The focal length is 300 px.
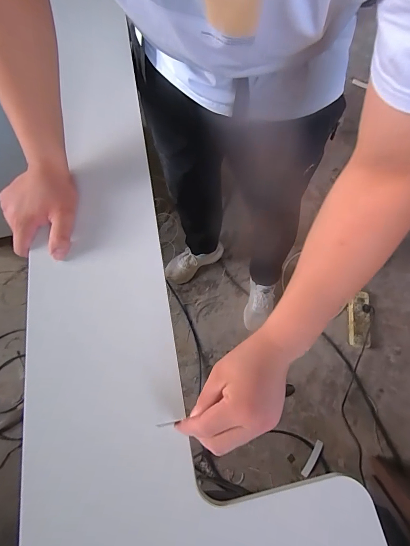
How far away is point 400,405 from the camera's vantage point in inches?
43.57

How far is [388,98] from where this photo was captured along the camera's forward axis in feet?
0.771

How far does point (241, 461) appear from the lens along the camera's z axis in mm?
1078

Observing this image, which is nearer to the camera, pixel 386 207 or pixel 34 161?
pixel 386 207

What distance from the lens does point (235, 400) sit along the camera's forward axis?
1.002 feet

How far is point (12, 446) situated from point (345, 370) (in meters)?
1.260

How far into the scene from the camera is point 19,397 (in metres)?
1.198

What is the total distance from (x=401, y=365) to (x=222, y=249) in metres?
0.853

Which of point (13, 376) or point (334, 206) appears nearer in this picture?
point (334, 206)

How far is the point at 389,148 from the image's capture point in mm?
295

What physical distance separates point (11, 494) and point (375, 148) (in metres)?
1.488

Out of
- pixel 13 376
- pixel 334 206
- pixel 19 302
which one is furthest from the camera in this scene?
pixel 19 302

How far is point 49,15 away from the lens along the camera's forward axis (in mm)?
375

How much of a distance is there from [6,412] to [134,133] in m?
1.168

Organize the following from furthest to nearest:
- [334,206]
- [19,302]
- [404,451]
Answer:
[19,302] > [404,451] > [334,206]

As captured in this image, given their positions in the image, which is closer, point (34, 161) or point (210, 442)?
point (210, 442)

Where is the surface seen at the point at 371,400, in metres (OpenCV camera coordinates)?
(0.631, 0.477, 1.118)

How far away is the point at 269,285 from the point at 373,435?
654mm

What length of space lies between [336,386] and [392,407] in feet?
0.718

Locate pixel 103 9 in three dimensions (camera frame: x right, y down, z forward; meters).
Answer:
(-0.141, -0.375, 0.435)

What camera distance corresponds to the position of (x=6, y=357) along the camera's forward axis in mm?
1246

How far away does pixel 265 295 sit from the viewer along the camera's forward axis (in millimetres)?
1149

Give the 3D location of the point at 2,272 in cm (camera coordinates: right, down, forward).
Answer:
(-86.6, -0.5, 136.8)
